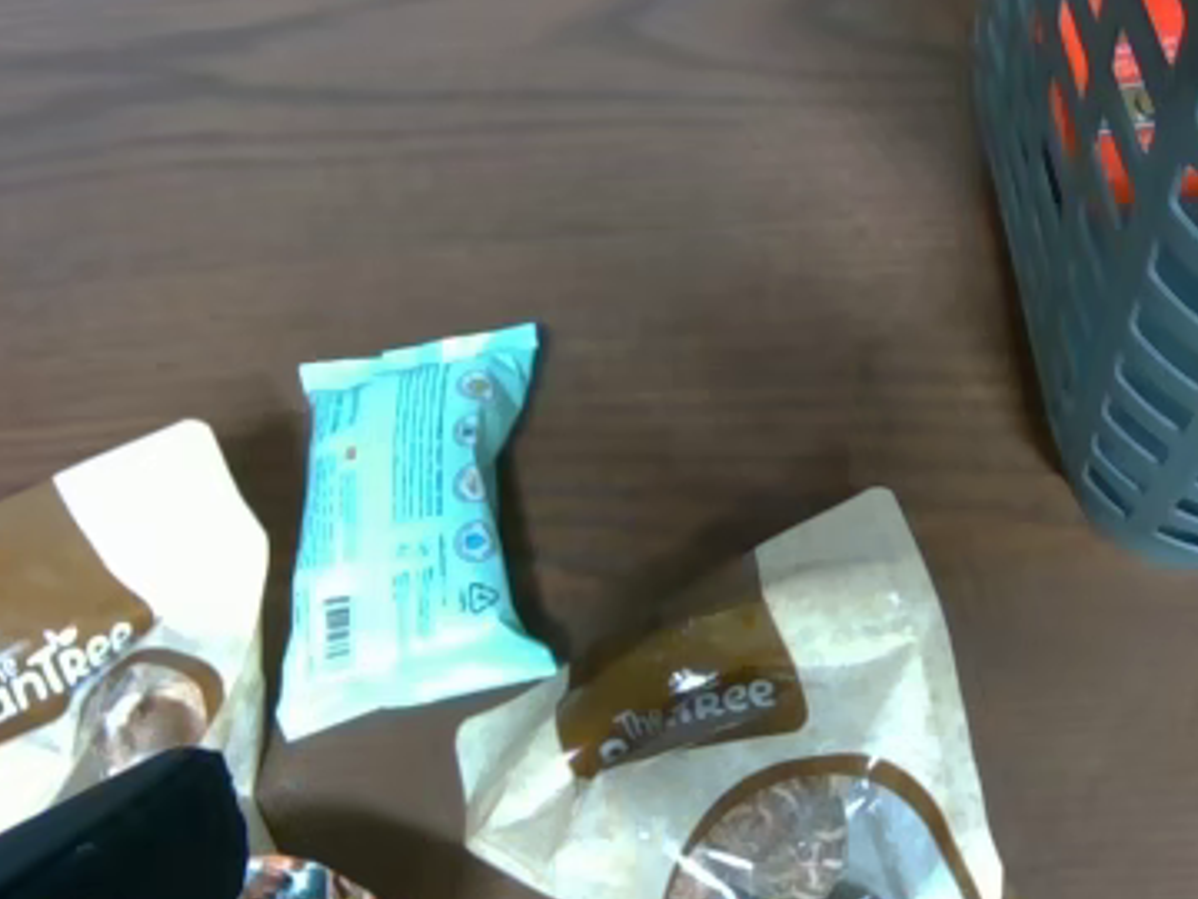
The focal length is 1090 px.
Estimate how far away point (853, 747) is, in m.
0.291
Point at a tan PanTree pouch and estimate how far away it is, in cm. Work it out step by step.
Pixel: (723, 784)
Edge pixels: (521, 879), (970, 755)
Size in the image = √((970 - 521)² + (879 - 755)²) = 466 px
True size ≈ 12.6 cm
Depth = focal length · true size / size in the image = 1090 · 12.6 / 466 = 29.5 cm
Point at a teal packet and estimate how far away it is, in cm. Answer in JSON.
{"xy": [404, 627], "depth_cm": 32.3}
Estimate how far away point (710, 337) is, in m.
0.399
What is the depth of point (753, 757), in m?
0.287
